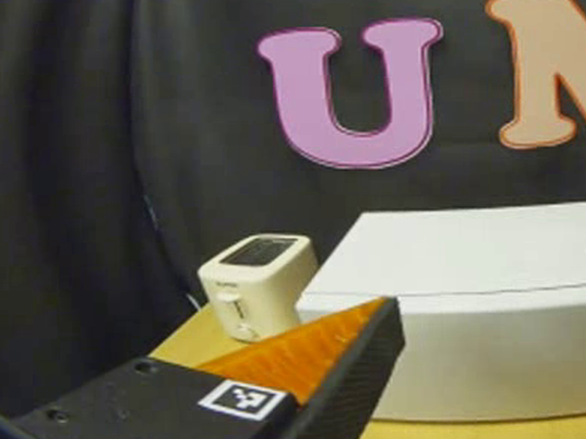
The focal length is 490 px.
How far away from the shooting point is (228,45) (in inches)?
29.82

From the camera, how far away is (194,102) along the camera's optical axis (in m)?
0.819

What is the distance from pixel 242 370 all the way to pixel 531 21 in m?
0.667

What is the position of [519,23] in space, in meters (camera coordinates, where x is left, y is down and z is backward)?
(-0.307, -0.316, -0.565)

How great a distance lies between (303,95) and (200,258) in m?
0.420

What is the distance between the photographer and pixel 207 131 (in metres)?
0.827

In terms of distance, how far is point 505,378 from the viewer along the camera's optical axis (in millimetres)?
355

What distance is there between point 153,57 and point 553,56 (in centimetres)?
69.0

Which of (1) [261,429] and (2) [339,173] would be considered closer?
(1) [261,429]

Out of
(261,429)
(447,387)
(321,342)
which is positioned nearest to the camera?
(261,429)

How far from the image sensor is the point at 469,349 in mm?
352

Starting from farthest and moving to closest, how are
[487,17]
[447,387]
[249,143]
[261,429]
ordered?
[249,143], [487,17], [447,387], [261,429]

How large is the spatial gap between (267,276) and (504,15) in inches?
20.24

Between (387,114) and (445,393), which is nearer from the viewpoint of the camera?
(445,393)

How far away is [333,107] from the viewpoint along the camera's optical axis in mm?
724

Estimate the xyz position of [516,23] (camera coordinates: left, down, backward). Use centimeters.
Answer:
(-30.2, -31.6, -56.6)

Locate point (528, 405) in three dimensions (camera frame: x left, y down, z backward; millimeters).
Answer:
(-181, 197, -362)

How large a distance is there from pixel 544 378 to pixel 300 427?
34.4cm

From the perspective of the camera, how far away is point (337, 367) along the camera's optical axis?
0.107m

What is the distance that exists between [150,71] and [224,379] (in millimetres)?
844

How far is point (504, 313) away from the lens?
1.071 ft

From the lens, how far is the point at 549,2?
0.536 metres

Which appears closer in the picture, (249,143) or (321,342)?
(321,342)
